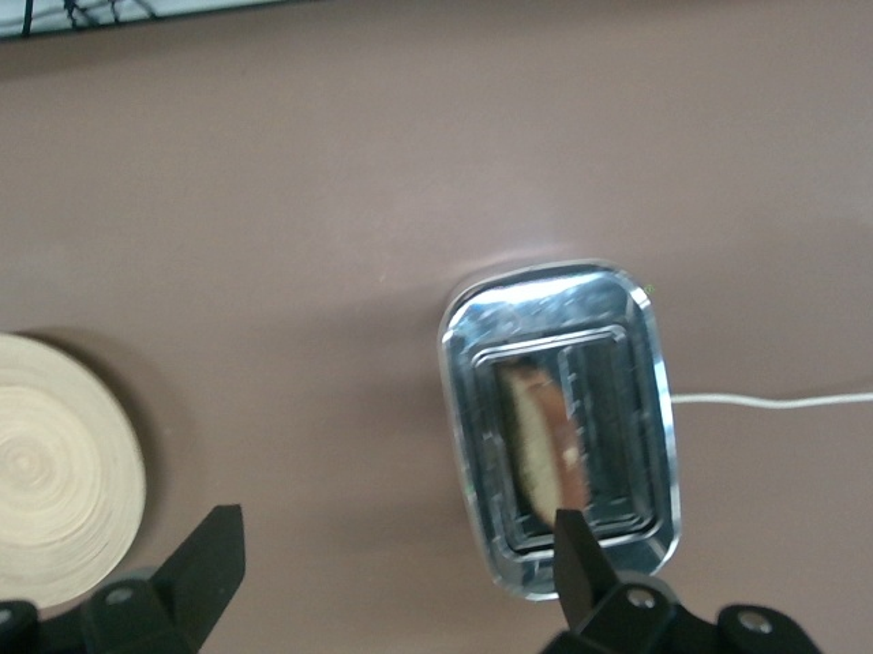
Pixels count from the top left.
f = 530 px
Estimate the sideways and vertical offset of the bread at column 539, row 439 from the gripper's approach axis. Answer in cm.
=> right: 8.4 centimetres, down: 4.3 centimetres
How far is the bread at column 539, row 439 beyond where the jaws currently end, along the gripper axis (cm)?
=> 20.8 centimetres
